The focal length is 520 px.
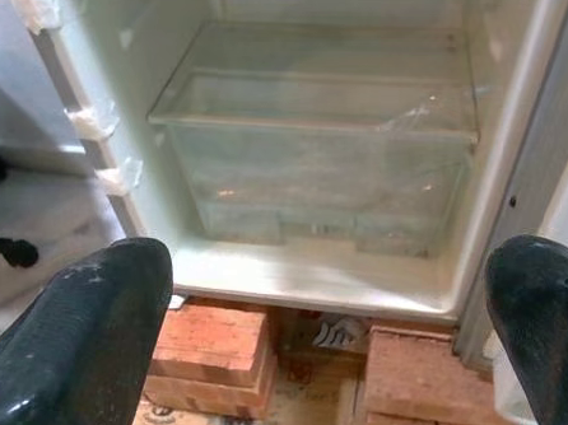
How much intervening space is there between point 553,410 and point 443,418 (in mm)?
624

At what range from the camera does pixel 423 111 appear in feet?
1.86

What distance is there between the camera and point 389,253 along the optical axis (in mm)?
706

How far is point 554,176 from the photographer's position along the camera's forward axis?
38.9 cm

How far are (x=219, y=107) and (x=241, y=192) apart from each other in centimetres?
11.7

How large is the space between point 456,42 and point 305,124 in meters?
0.27

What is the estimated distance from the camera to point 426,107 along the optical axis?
0.57 m

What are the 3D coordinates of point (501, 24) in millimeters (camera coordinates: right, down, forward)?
(201, -174, 478)

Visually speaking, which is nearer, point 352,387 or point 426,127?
point 426,127

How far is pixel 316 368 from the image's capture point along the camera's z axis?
2.774 ft

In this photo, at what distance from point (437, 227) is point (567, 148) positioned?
29.3 cm

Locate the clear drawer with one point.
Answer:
[319,152]

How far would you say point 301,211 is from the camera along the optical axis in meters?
0.69

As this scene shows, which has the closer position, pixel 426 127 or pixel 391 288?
pixel 426 127

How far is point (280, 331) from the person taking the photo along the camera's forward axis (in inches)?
32.14

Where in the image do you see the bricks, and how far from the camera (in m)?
(212, 349), 0.689 m

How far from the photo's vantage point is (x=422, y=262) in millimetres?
694

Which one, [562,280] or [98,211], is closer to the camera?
[562,280]

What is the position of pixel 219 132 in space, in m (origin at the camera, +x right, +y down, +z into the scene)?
(-0.075, -0.092, 0.606)
